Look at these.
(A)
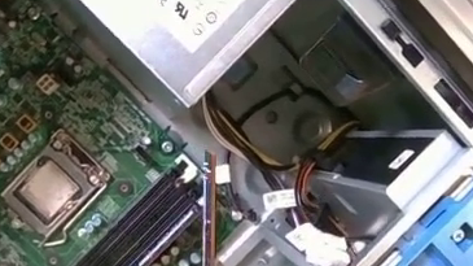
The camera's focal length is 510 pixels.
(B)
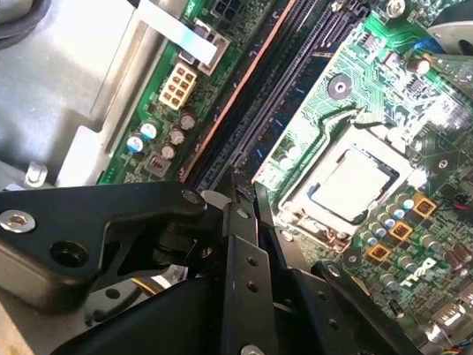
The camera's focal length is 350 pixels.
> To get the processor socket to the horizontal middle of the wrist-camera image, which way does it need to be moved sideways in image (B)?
Left
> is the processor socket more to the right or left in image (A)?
Left
